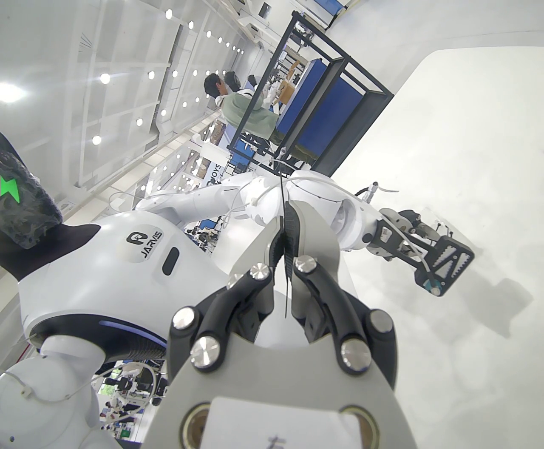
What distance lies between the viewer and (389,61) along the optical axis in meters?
2.16

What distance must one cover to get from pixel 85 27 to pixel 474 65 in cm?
423.6

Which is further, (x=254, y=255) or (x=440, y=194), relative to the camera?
(x=440, y=194)

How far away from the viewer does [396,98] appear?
25.72 inches

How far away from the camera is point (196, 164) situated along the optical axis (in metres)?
5.66

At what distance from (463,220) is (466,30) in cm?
203.5

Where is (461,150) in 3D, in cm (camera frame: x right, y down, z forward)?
(35.6, -12.7, 39.4)

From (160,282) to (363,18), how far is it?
204.03 inches

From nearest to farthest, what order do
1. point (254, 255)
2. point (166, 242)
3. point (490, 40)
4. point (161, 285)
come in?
point (254, 255) → point (161, 285) → point (166, 242) → point (490, 40)

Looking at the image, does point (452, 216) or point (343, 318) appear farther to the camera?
point (452, 216)

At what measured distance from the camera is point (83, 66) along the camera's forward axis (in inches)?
103.28

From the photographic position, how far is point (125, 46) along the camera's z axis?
3099 mm

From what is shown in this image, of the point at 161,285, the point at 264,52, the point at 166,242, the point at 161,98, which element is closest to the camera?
the point at 161,285

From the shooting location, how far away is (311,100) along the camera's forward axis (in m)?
1.36

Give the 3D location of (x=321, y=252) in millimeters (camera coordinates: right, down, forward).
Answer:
(19, 18, 95)

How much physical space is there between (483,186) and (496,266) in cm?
14.0

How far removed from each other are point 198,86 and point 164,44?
1.63m

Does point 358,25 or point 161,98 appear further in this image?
point 161,98

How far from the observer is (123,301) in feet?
1.05

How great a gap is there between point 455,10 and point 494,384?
264.1 cm

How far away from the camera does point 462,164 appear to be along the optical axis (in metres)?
0.38

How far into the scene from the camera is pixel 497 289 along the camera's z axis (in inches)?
10.43

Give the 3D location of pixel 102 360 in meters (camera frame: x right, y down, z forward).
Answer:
(-0.303, 0.245, 0.306)
